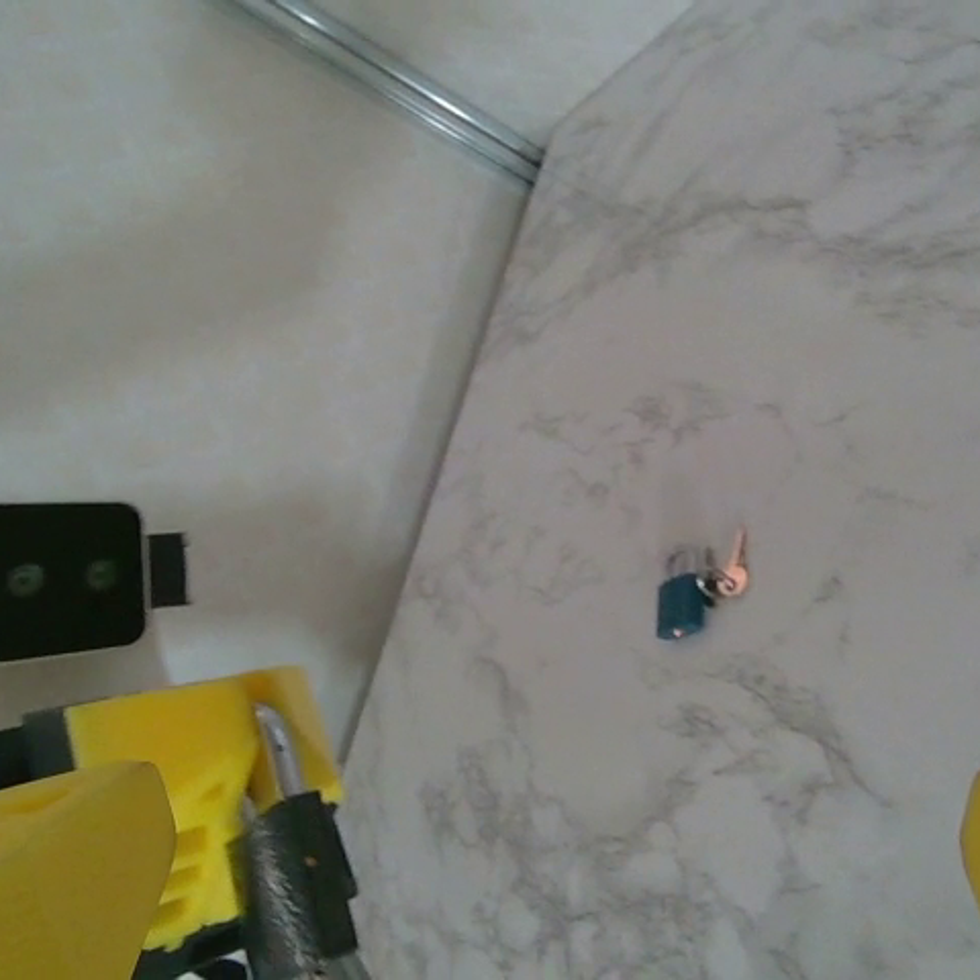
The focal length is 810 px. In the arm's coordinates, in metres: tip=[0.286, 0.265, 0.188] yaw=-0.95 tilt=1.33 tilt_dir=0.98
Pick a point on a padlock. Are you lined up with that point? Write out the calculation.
Padlock: pixel (680, 601)
Spot straight below the gripper: right of the image
Offset right in the image ≈ -0.139 m
Offset up in the image ≈ 0.161 m
Image right, in the arm's axes = (cos(yaw), sin(yaw)) = (cos(-0.95), sin(-0.95)) = (0.582, -0.813)
Image up, in the arm's axes = (-sin(yaw), cos(yaw)) = (0.813, 0.582)
Move = offset right × image right + offset up × image up = -0.139 × (0.582, -0.813) + 0.161 × (0.813, 0.582) = (0.050, 0.207) m
Target = tip + move = (0.286, 0.265) + (0.050, 0.207) = (0.336, 0.472) m
Distance to move = √(0.050² + 0.207²) = 0.213 m
Lined up (within 0.02 m)? 0.213 ≥ 0.02, so no
